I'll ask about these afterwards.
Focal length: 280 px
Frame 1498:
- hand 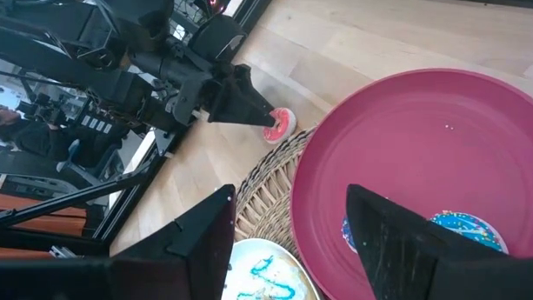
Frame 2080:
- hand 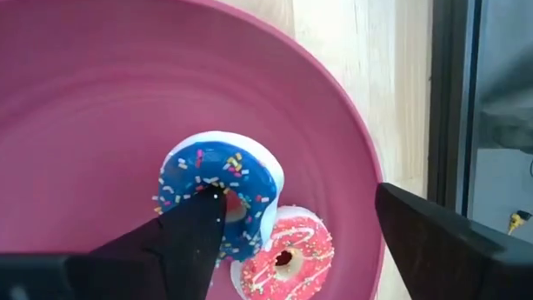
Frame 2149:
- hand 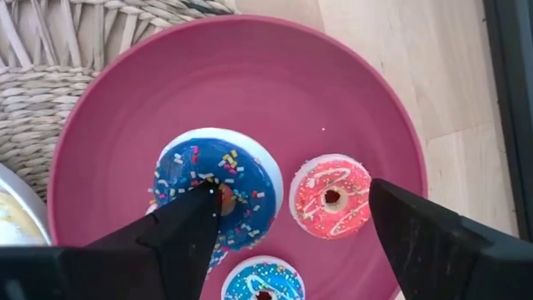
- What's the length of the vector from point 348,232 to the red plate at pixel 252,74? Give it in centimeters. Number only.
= 10.3
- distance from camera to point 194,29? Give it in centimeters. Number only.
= 13.6
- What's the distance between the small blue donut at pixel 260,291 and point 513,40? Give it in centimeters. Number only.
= 20.9
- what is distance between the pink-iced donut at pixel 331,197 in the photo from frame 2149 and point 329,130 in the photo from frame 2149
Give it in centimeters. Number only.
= 3.9
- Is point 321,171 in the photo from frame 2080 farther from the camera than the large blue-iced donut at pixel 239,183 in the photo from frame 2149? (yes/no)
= Yes
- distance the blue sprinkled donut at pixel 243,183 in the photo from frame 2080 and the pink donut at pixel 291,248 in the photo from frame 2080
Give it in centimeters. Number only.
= 5.2
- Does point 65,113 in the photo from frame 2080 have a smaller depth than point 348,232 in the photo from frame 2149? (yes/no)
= Yes
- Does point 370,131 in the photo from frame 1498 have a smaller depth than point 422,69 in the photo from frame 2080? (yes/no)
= No
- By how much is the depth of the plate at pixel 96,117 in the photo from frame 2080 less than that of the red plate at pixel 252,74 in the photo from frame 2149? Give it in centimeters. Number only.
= 6.1
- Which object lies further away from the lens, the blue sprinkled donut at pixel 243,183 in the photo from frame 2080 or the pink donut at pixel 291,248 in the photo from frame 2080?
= pink donut
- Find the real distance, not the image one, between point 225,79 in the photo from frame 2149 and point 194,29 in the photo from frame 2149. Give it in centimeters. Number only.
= 3.0
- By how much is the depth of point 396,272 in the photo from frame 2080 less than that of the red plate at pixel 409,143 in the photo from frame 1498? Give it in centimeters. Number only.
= 3.9
